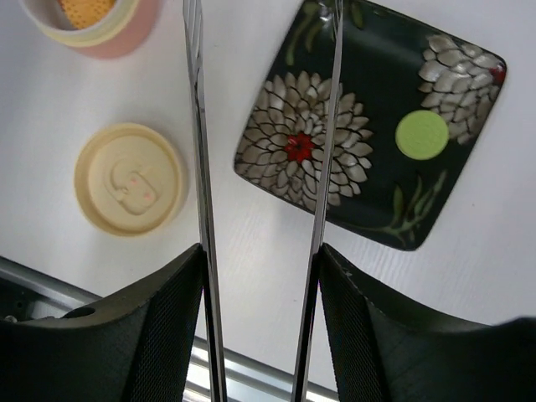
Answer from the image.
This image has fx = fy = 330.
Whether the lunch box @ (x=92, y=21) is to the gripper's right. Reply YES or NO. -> NO
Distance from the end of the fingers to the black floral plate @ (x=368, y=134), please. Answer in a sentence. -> It measures 209 mm.
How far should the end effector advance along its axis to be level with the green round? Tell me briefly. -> Around 159 mm forward.
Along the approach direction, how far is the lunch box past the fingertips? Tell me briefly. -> The lunch box: 240 mm.
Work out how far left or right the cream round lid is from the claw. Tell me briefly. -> Estimate: 139 mm to the left.
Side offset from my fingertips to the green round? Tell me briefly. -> From here, 145 mm to the right.
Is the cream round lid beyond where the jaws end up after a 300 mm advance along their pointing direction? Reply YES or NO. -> NO
